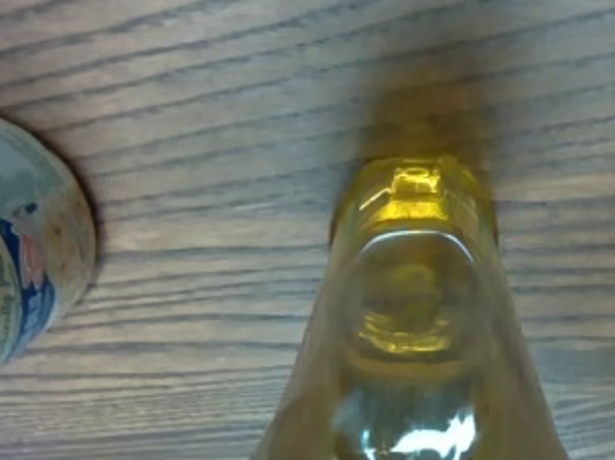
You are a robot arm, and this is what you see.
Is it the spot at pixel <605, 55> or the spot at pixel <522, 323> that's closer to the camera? The spot at pixel <605, 55>.
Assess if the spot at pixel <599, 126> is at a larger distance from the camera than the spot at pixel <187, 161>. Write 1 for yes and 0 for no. 0
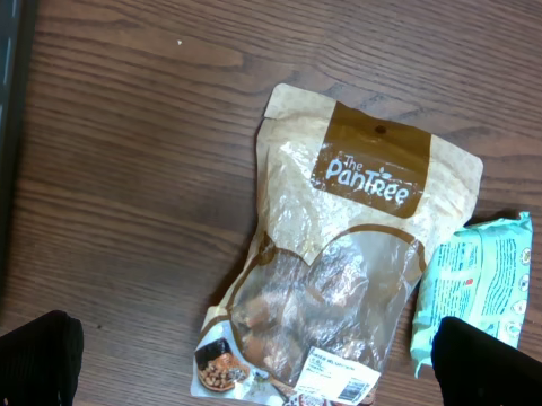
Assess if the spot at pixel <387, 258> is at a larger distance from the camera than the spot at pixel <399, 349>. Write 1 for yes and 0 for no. 0
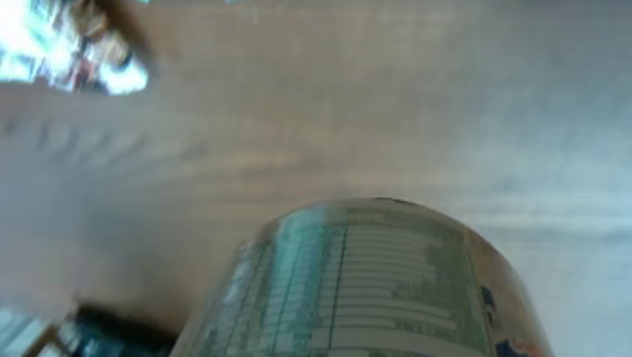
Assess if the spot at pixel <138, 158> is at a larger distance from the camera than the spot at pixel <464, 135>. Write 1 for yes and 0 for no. 1
